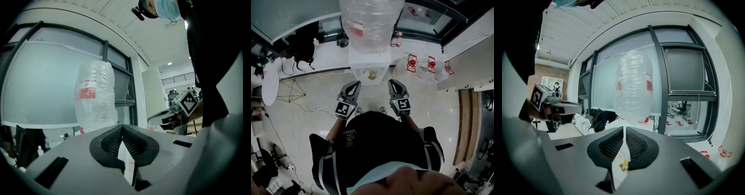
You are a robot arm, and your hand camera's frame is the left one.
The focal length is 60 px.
I wonder if the bottle at pixel [95, 95] is further away from the camera than the surface at [76, 55]. Reply YES or NO.
Answer:
NO
I wonder if the surface at [144, 125] is further away from the camera than the surface at [159, 56]. Reply YES or NO.
Answer:
NO
I wonder if the surface at [108, 101] is further away from the camera than the surface at [113, 91]. Reply YES or NO.
Answer:
NO
I wonder if the surface at [161, 62] is further away from the camera than the surface at [122, 44]. Reply YES or NO.
Answer:
YES
